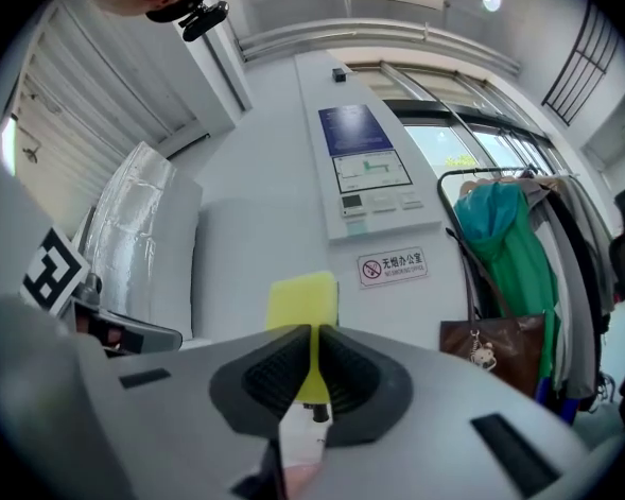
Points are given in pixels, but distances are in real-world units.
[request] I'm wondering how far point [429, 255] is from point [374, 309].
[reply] Just about 28.6 cm.
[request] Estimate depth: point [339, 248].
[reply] 57.9 cm, roughly.
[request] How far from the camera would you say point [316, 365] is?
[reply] The depth is 10.6 cm.
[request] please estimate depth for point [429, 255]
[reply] That's 51.3 cm.
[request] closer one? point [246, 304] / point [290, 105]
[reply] point [246, 304]
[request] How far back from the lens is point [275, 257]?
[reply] I'd estimate 60.4 cm.
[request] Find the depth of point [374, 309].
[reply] The depth is 49.6 cm.
